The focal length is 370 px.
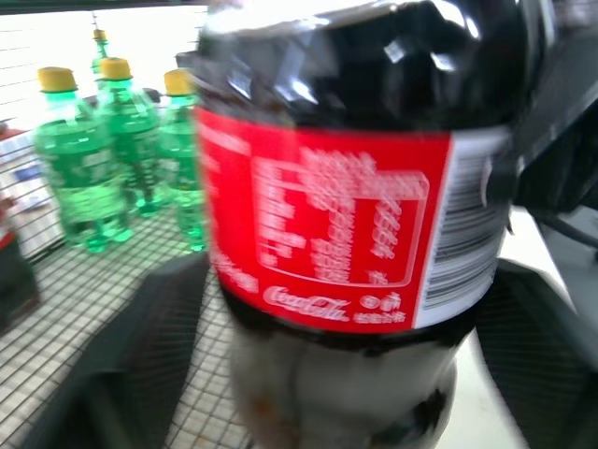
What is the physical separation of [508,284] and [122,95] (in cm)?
36.6

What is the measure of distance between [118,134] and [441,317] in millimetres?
361

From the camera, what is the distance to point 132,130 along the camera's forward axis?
0.351 meters

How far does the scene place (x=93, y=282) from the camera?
34.0cm

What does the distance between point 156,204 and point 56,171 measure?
0.111 meters

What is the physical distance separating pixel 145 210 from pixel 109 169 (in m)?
0.079

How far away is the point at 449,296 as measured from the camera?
64 millimetres

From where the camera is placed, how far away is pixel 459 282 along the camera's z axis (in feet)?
0.207

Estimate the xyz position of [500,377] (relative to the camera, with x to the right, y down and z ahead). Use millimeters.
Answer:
(41, 31, 73)

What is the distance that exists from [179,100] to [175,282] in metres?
0.267

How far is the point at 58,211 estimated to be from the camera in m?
0.352

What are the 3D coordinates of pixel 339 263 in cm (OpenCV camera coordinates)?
(0.6, 0.6, 5.6)

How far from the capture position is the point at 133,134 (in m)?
0.352

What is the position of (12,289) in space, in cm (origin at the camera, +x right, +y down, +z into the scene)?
(-22.0, 4.9, 27.9)

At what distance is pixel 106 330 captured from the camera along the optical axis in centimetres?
6.1

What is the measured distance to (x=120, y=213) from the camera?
14.45 inches

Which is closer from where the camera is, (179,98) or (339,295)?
(339,295)

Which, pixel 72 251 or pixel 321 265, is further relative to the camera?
pixel 72 251

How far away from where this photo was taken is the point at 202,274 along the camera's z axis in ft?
0.285

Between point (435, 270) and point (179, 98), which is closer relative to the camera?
point (435, 270)

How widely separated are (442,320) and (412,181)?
2.9 centimetres
